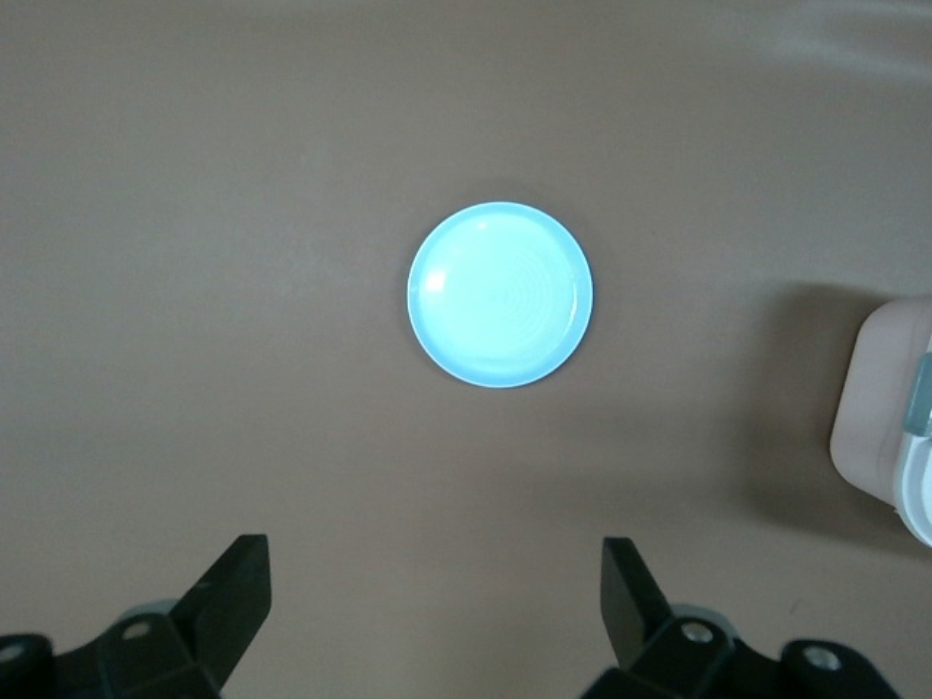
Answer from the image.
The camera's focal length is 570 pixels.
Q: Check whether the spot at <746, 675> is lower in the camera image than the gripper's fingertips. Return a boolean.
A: true
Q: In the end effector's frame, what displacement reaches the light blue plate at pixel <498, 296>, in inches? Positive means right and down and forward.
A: [+1.5, -3.4, +16.7]
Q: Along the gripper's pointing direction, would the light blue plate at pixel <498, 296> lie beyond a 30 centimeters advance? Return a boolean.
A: true
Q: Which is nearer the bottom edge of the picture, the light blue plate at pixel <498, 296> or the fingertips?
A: the fingertips
